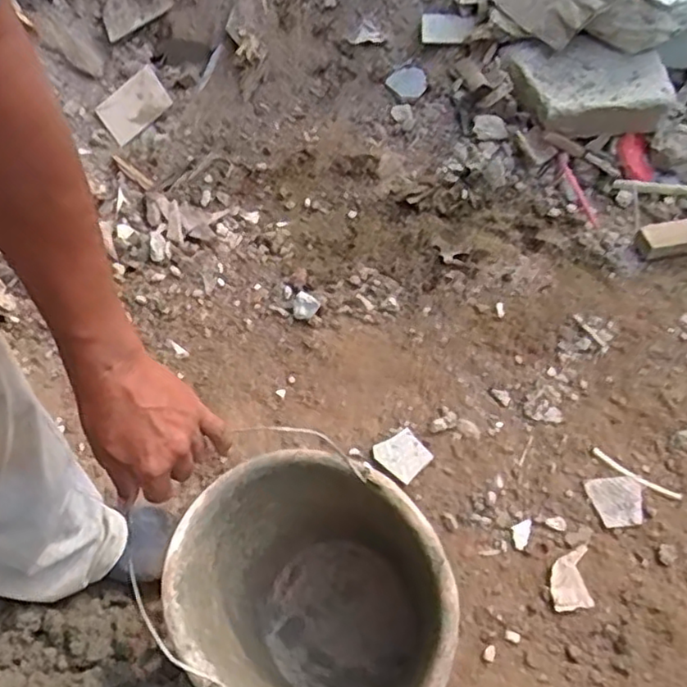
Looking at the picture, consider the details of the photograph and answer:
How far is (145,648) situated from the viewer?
0.765m

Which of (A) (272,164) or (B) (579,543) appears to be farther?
(A) (272,164)

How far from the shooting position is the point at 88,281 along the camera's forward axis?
435 millimetres

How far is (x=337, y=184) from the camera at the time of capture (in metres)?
1.241

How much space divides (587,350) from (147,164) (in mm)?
858

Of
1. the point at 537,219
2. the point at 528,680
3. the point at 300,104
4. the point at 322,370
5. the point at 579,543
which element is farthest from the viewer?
the point at 300,104

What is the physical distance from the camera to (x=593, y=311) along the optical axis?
108.9cm

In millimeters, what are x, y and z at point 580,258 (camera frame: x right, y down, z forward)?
(397, -143, 1123)

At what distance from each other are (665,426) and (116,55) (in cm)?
117.6

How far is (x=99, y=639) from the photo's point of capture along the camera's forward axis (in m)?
0.715

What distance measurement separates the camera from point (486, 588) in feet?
2.663

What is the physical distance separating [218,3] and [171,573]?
1.130 m

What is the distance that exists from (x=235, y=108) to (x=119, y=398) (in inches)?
38.64

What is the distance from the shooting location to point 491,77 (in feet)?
3.994

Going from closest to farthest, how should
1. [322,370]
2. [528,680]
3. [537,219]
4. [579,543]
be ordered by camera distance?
[528,680], [579,543], [322,370], [537,219]

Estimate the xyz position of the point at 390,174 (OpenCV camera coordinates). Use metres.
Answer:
(0.087, -0.315, 1.227)

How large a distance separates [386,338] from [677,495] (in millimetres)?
464

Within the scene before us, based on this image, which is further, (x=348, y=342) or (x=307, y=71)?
(x=307, y=71)

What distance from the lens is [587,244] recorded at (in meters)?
1.125

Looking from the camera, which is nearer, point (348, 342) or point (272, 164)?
point (348, 342)

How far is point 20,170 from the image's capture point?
38.2 cm

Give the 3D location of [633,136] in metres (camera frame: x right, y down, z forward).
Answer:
(0.505, -0.362, 1.169)

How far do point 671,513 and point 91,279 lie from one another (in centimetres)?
82.4
